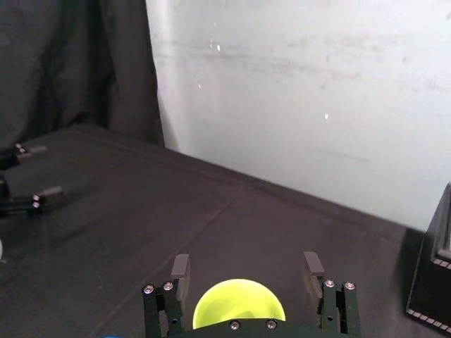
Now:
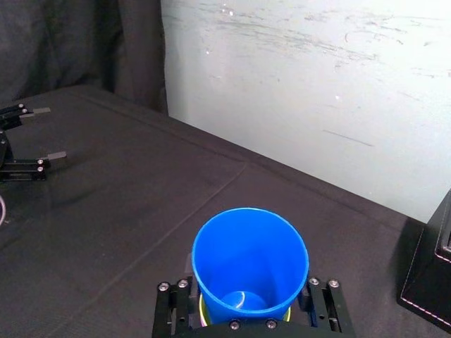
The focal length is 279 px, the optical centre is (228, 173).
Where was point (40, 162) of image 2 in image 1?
[36, 198]
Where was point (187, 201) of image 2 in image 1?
[184, 227]
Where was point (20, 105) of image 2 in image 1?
[18, 146]
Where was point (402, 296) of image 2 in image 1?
[408, 308]
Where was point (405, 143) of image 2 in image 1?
[398, 155]
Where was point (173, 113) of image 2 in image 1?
[169, 144]
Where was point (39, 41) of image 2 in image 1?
[38, 86]
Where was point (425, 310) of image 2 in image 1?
[433, 322]
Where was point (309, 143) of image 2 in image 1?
[304, 163]
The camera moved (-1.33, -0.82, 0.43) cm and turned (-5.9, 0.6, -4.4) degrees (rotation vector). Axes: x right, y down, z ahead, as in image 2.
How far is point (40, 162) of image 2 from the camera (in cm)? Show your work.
Same point in image 1: (36, 198)
Lens distortion: small
Corrected for the turn = (36, 198) rotated by (5.9, -0.6, 4.4) degrees = (32, 154)
Parallax in x = 32 − 40 = -8 px, too small to triangulate
Depth by eye ≈ 30.2 cm
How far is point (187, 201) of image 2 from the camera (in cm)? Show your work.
Same point in image 1: (184, 227)
Lens distortion: small
Corrected for the turn = (184, 227) rotated by (5.9, -0.6, 4.4) degrees = (179, 194)
Parallax in x = 179 − 187 = -8 px, too small to triangulate
Depth by eye ≈ 41.2 cm
